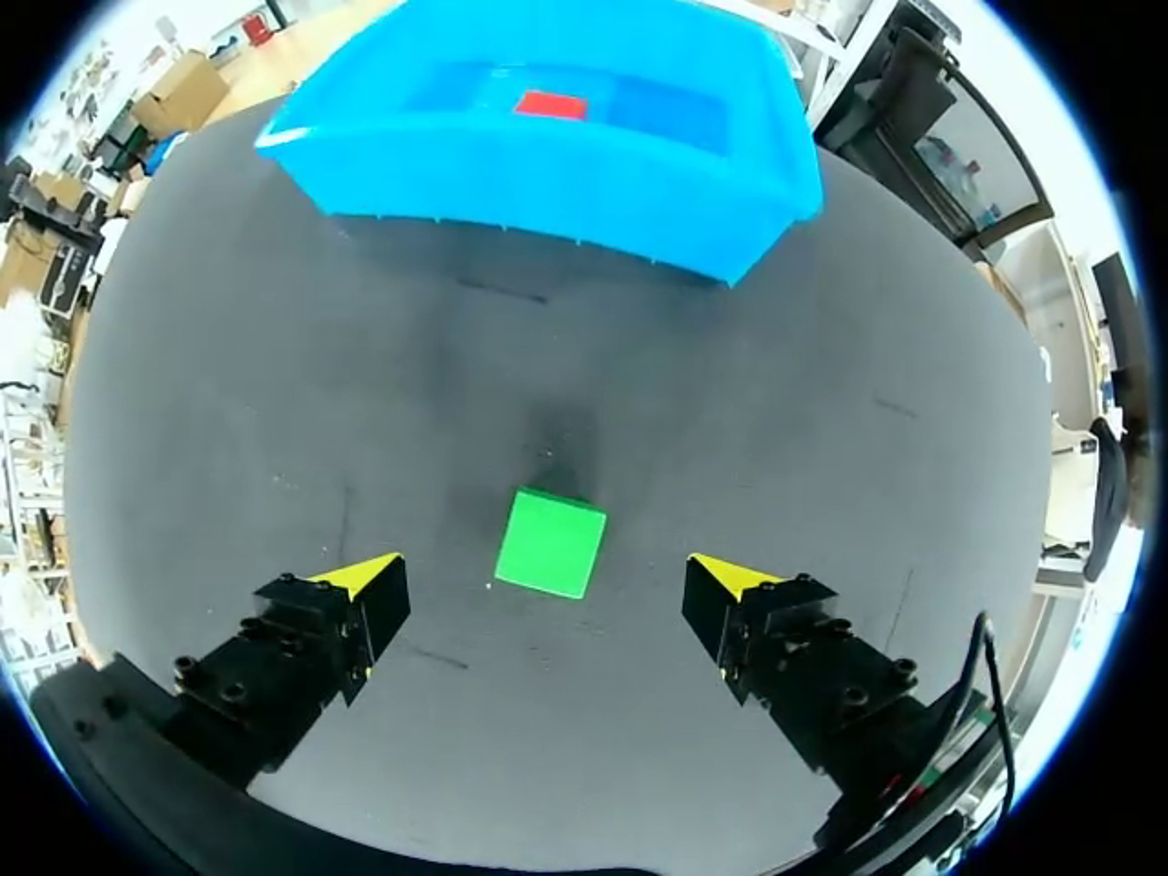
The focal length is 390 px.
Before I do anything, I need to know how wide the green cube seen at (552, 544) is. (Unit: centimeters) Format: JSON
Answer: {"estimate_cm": 2.9}
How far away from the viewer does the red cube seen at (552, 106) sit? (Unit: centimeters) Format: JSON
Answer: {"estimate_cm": 13.0}
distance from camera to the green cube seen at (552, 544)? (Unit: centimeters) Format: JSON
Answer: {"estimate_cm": 11.4}
